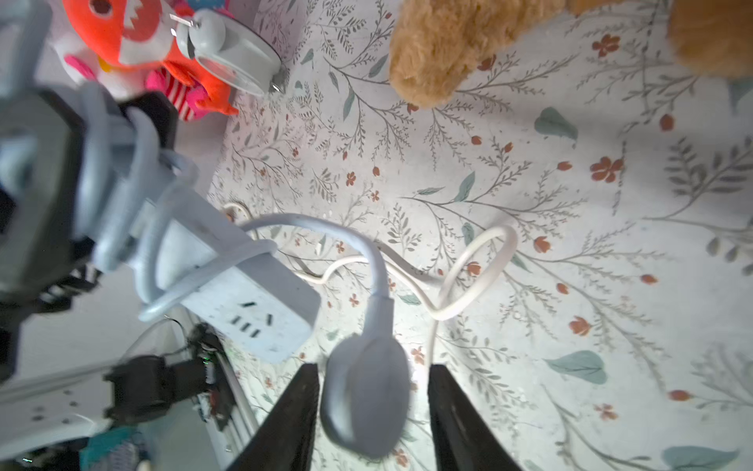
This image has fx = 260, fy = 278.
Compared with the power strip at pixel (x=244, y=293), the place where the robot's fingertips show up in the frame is lower.
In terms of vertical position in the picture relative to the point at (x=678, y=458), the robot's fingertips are further up.
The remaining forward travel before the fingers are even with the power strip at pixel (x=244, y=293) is 4.6 centimeters.
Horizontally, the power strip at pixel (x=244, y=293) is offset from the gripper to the left.
